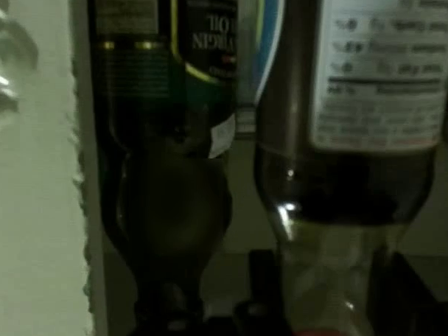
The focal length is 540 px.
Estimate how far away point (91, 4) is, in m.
0.216
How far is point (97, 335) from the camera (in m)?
0.207
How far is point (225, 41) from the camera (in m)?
0.228
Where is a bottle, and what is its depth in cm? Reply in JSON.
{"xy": [353, 83], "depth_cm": 12.1}
